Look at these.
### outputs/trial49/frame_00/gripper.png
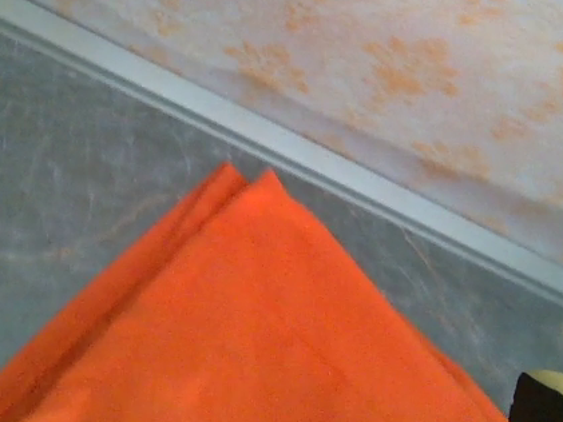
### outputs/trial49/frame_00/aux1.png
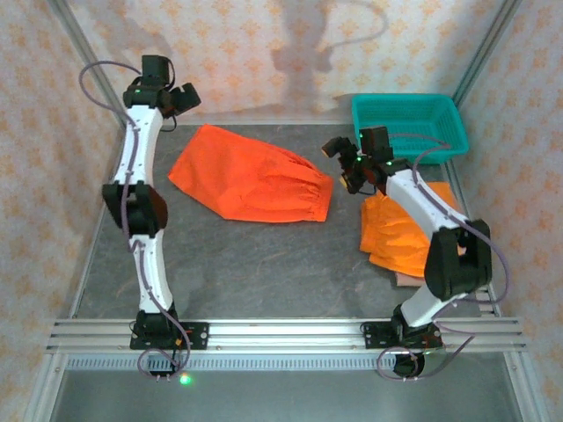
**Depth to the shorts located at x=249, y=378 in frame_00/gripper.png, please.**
31.7 cm

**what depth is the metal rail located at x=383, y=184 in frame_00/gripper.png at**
39.8 cm

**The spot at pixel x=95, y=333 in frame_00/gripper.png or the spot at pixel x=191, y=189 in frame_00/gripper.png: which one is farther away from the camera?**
The spot at pixel x=191, y=189 in frame_00/gripper.png

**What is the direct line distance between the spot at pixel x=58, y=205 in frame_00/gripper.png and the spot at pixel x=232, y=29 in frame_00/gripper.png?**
15.1 cm

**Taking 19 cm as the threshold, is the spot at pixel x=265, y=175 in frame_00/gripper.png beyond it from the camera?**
Yes

